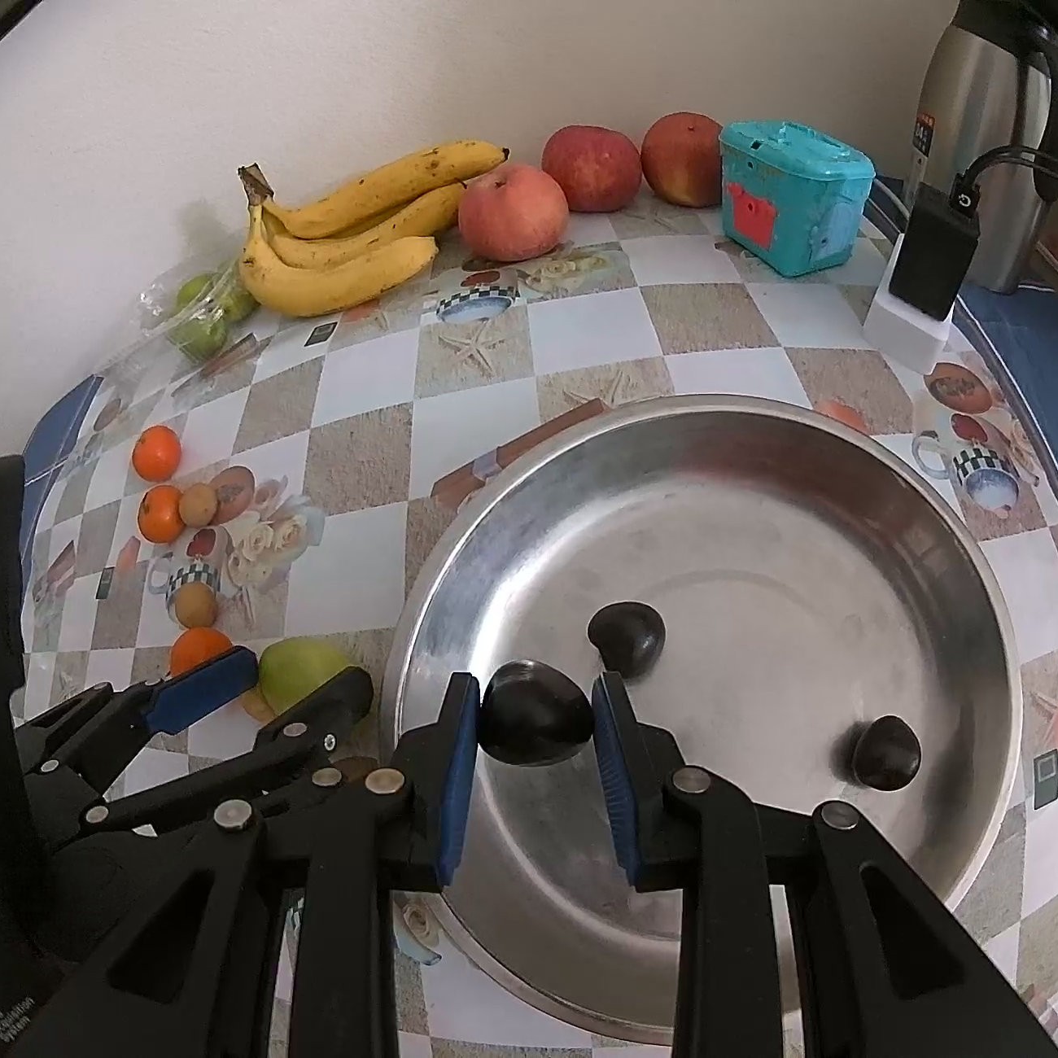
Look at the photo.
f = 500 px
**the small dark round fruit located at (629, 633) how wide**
2.5 cm.

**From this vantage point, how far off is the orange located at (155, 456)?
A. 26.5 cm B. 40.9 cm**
A. 26.5 cm

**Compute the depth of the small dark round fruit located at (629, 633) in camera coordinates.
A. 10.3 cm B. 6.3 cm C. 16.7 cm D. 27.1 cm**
C. 16.7 cm

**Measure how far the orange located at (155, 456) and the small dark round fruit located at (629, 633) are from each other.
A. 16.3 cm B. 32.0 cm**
B. 32.0 cm

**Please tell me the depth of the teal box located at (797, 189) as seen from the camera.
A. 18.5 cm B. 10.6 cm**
A. 18.5 cm

